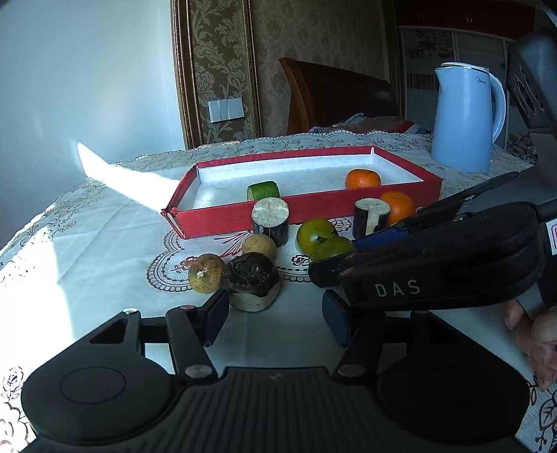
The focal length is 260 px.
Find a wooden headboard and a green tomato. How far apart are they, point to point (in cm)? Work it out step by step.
Wooden headboard: at (327, 95), depth ≈ 138.6 cm
Green tomato: at (314, 231), depth ≈ 20.7 cm
Difference in the image plane ≈ 86.3 cm
Depth difference = 138.6 - 20.7 = 117.9 cm
Total distance = sqrt(difference in the image plane^2 + depth difference^2) = sqrt(86.3^2 + 117.9^2) = 146.1 cm
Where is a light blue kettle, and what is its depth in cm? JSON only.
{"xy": [467, 129], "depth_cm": 38.9}
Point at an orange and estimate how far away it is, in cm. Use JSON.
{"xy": [358, 178], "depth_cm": 29.5}
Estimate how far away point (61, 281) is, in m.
0.197
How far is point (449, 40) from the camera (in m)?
2.109
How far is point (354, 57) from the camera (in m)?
1.719
